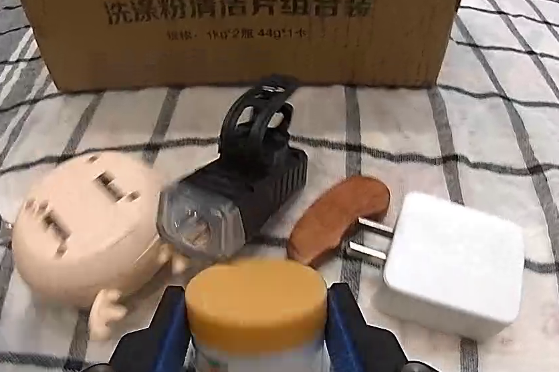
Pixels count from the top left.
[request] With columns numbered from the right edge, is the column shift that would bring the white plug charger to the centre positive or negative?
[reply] Positive.
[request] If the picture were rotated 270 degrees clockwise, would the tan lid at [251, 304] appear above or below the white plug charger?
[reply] Below.
